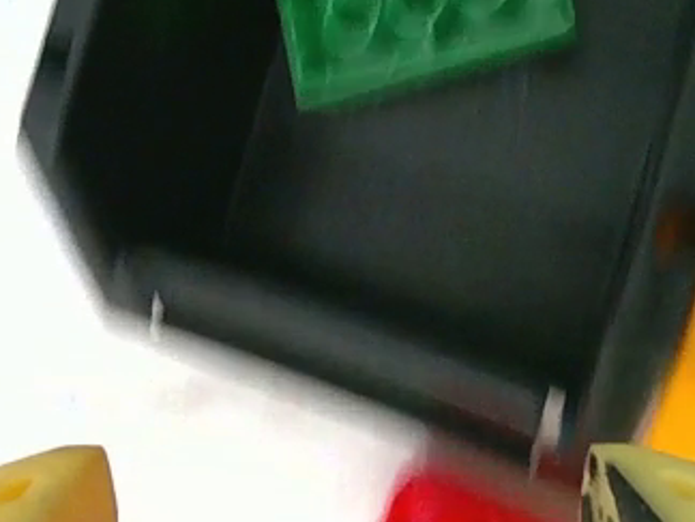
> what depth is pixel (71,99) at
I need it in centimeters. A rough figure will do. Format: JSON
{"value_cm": 15}
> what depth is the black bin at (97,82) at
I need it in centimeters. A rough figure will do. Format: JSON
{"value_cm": 16}
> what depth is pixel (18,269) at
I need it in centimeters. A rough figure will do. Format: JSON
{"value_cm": 25}
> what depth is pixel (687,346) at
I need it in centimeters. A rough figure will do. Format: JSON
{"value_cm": 12}
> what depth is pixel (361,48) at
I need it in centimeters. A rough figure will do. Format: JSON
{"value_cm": 19}
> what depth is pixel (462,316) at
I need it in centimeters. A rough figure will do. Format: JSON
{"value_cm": 21}
